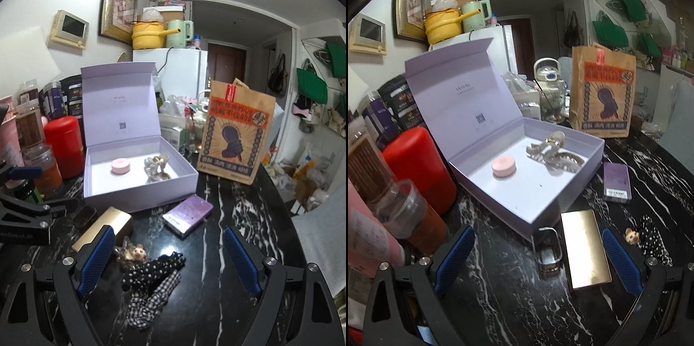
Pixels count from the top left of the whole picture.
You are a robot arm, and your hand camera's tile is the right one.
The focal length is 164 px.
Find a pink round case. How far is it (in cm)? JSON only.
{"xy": [504, 166], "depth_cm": 31.6}
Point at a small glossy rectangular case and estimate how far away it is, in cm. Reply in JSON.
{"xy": [548, 249], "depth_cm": 21.4}
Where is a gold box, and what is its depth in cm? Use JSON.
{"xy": [584, 250], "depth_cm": 17.1}
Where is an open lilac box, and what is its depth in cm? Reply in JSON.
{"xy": [566, 198], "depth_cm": 23.7}
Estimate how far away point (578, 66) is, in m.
0.29
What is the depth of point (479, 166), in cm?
35.5
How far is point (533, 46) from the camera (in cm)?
283.2
